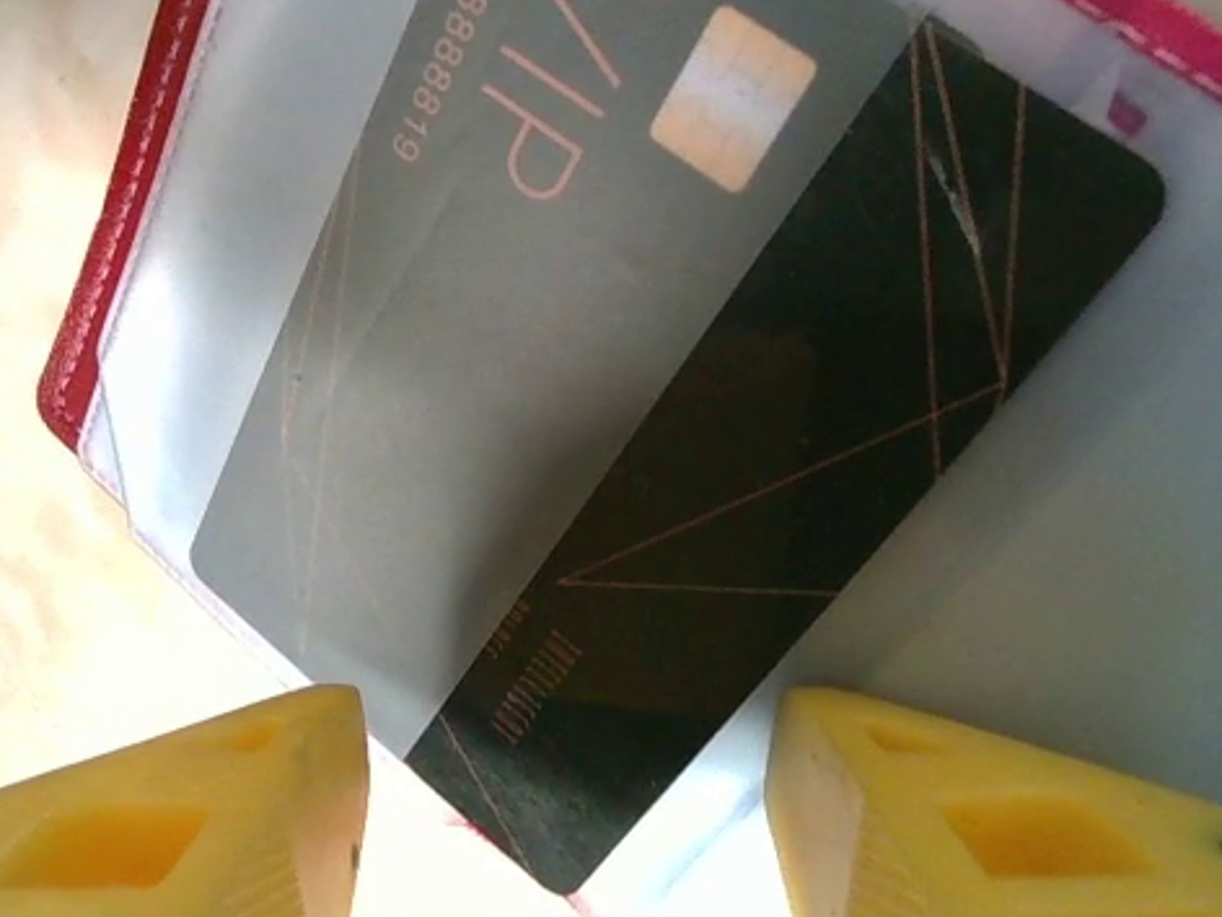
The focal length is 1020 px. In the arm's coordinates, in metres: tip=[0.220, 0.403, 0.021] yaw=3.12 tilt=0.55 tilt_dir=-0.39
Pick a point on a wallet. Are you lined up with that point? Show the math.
Wallet: at (682, 273)
Going straight down, the gripper lands at: (584, 727)
Error right in the picture ≈ 0.008 m
Error up in the picture ≈ 0.043 m
Picture right, in the arm's axes = (cos(yaw), sin(yaw)) = (cos(3.12), sin(3.12)) = (-1.000, 0.022)
Picture up, in the arm's axes = (-sin(yaw), cos(yaw)) = (-0.022, -1.000)
Move = error right × picture right + error up × picture up = 0.008 × (-1.000, 0.022) + 0.043 × (-0.022, -1.000) = (-0.009, -0.043) m
Target = tip + move = (0.220, 0.403) + (-0.009, -0.043) = (0.211, 0.360) m
Length of the move = √((-0.009)² + (-0.043)²) = 0.044 m
Lined up (within 0.02 m)? 0.044 ≥ 0.02, so no
